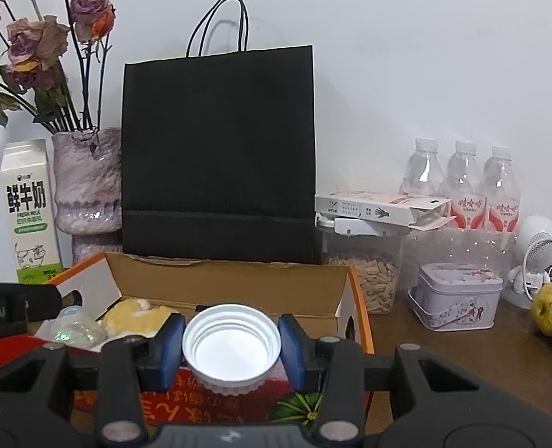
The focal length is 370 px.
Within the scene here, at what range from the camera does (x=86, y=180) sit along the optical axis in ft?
1.50

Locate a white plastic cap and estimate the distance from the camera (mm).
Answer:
(231, 349), 129 mm

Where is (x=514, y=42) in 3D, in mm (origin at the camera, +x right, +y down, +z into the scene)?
(389, -288, 446)

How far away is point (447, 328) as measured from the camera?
0.41 m

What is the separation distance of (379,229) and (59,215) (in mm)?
437

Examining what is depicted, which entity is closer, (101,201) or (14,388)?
(14,388)

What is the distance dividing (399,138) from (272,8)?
27.2 cm

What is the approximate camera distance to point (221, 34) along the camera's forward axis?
512 mm

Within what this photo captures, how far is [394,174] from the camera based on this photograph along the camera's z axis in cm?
52.8

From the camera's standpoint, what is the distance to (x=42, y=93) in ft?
1.45

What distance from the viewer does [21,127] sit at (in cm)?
58.9

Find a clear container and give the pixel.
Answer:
(366,270)

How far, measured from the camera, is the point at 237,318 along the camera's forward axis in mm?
140

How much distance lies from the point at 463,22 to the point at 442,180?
25.4 centimetres

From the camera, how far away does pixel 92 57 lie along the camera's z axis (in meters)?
0.54

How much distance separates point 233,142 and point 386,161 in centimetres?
23.2

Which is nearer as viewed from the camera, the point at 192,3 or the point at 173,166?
the point at 173,166

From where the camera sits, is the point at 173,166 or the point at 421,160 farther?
the point at 421,160

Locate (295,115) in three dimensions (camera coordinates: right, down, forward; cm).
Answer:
(2.4, -12.3, 40.8)

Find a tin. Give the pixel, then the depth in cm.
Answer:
(458,297), 40.4 cm
